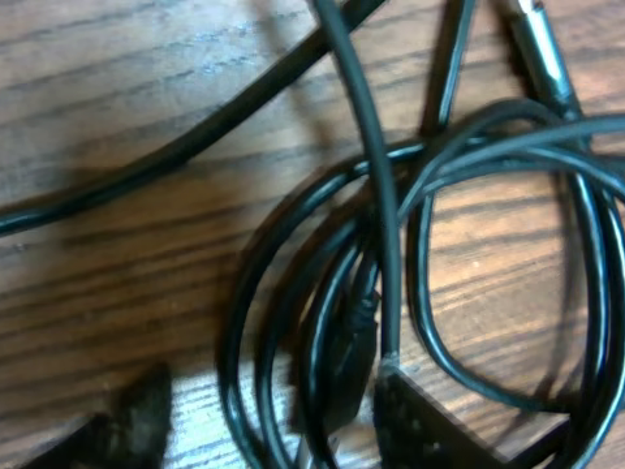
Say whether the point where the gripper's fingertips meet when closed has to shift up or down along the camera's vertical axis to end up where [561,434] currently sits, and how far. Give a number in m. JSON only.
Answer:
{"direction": "down", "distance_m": 0.024}

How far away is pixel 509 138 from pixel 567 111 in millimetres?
21

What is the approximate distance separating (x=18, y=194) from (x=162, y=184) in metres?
0.028

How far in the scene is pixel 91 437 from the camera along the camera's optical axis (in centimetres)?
5.8

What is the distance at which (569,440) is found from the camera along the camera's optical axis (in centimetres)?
12.5

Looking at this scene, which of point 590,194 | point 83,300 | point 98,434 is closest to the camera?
point 98,434

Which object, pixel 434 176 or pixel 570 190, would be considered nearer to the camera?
pixel 434 176

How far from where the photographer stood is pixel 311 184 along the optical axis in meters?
0.097

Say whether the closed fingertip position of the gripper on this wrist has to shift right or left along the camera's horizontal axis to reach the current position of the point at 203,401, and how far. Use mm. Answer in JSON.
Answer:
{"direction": "left", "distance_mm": 18}

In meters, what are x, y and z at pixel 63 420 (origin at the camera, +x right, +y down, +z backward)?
(-0.056, 0.042, -0.091)

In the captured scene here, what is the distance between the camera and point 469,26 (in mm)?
99

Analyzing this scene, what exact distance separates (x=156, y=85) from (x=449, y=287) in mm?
87

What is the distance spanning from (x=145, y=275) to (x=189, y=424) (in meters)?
0.039

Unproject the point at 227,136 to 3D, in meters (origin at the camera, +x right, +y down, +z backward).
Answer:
(-0.018, -0.021, -0.090)

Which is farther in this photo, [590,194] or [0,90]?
[590,194]

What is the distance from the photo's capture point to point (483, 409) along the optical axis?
12.6 centimetres

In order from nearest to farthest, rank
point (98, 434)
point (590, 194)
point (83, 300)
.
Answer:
point (98, 434), point (83, 300), point (590, 194)

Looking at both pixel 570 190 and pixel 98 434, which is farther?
pixel 570 190

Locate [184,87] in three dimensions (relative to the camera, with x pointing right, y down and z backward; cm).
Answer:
(-2.7, -3.0, -8.5)

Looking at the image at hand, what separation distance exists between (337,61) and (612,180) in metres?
0.070

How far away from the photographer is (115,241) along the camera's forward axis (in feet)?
0.285

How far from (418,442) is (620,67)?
0.111 meters

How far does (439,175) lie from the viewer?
9.6 cm

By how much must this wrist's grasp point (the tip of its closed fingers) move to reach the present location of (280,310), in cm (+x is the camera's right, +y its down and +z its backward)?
(0.1, -1.6, -0.4)

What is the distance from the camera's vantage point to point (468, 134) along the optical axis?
9.4 centimetres

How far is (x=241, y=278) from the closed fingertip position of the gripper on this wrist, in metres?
0.025

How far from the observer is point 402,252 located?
109 mm
